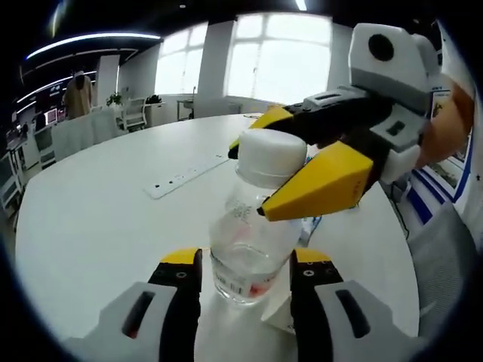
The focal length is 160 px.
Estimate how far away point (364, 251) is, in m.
0.213
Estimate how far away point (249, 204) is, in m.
0.074
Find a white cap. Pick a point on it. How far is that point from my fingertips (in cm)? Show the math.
Where the fingertips would meet: pixel (242, 240), depth ≈ 12.4 cm
White cap: pixel (272, 154), depth ≈ 6.3 cm
Forward = object depth - fingertip depth = 6.3 - 12.4 = -6.1 cm
Right of the fingertips ≈ 1.3 cm
Down from the fingertips ≈ -6.0 cm
Total distance = sqrt(forward^2 + right^2 + down^2) = sqrt((-6.1)^2 + 1.3^2 + (-6.0)^2) = 8.7 cm
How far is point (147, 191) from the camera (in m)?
0.292
